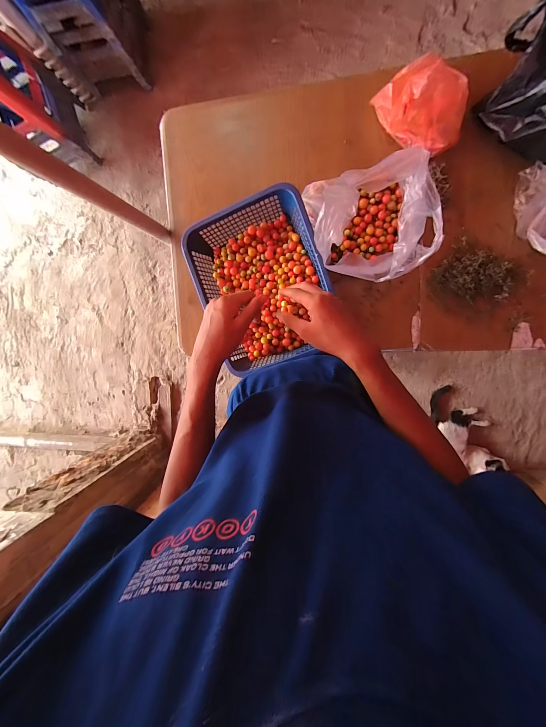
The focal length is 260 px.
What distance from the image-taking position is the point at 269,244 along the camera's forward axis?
62.1 cm

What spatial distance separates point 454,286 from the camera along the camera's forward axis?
1.864 feet

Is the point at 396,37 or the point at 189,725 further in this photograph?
the point at 396,37

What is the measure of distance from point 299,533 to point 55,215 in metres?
2.127

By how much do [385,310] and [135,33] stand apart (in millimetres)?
1801

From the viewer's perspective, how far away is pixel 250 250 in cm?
62.8

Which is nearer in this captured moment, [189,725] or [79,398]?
[189,725]

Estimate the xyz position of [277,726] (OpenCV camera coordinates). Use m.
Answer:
(0.002, 0.151, 0.109)

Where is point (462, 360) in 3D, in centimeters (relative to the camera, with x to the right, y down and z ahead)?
(94.1, -1.3, 130.2)

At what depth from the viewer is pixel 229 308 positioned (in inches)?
14.02

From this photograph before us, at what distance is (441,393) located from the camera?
1.332 metres

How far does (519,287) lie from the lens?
0.563m

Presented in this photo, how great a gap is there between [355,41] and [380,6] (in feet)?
0.602

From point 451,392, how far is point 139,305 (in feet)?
5.716

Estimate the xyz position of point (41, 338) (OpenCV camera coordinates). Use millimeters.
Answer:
(-1443, -154, 1632)

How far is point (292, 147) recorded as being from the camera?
609mm

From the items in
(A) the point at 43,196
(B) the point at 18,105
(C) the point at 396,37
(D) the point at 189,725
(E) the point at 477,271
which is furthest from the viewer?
(A) the point at 43,196

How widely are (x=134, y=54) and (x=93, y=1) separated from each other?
8.75 inches

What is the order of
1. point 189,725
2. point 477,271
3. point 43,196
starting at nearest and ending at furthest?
point 189,725, point 477,271, point 43,196

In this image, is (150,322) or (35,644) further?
(150,322)

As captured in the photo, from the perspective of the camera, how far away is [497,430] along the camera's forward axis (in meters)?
1.306

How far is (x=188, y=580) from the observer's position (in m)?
0.164

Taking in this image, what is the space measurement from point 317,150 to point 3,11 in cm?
164.3
